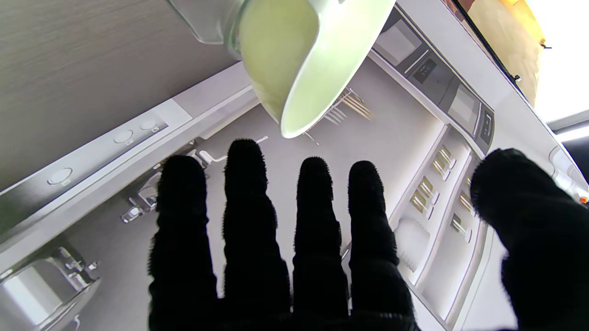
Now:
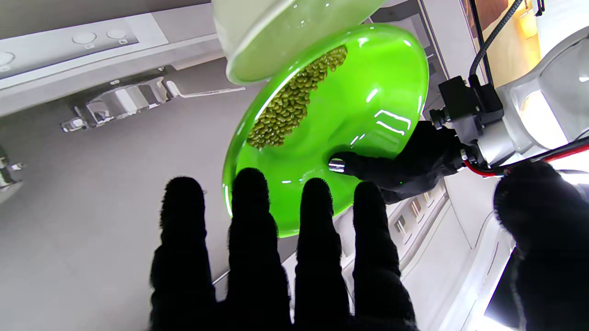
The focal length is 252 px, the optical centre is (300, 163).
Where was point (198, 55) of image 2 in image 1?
[219, 120]
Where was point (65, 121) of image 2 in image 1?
[123, 213]
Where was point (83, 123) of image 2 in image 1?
[139, 210]
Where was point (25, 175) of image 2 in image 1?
[101, 272]
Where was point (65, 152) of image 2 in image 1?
[129, 241]
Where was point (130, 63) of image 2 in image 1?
[166, 146]
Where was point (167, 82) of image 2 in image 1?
[200, 152]
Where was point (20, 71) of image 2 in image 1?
[79, 180]
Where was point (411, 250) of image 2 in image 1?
[479, 246]
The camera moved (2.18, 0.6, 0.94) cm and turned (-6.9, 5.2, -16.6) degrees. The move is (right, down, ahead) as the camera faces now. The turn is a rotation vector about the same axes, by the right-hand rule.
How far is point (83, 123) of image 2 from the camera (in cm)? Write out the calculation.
In image 1: (139, 210)
Lens distortion: small
Corrected for the turn = (139, 210) rotated by (6.9, -5.2, 16.6) degrees = (103, 128)
Shift in x = 103 − 83 = 20 px
Pixels from centre = 103 − 300 = -197 px
Depth = (focal length × move right − pixels from centre × move ahead) ÷ shift = (252 × 2.18 − (-197) × 0.94) ÷ 20 = (549.36 − (-185.18)) ÷ 20 = 734.54 ÷ 20 = 36.7 cm
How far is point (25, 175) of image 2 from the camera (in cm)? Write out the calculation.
In image 1: (101, 272)
Lens distortion: too large to triangulate
Depth ≈ 32.4 cm
